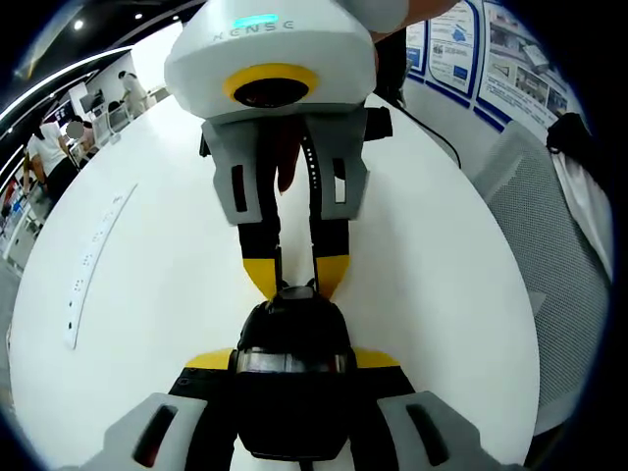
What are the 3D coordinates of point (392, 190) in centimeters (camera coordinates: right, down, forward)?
(11.0, -6.9, 22.5)

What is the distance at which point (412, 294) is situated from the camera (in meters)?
0.154

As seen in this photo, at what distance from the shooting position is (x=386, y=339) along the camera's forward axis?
13.6 centimetres

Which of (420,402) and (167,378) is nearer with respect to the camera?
(420,402)

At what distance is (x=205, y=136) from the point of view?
9.2cm

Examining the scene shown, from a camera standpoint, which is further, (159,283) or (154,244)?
(154,244)

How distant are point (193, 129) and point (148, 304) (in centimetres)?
42.1

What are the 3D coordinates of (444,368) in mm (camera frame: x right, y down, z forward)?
(115, 95, 116)

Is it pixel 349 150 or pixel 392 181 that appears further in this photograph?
pixel 392 181

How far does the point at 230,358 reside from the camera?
9.1 cm

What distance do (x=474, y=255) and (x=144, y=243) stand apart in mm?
376

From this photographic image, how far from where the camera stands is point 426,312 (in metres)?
0.144

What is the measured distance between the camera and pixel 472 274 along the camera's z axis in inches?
6.25

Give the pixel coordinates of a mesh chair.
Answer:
(549, 215)

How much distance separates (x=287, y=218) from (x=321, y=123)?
119mm

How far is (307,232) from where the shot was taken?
19.4cm

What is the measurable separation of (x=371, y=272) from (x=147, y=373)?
0.216 metres

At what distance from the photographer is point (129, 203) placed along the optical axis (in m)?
0.245
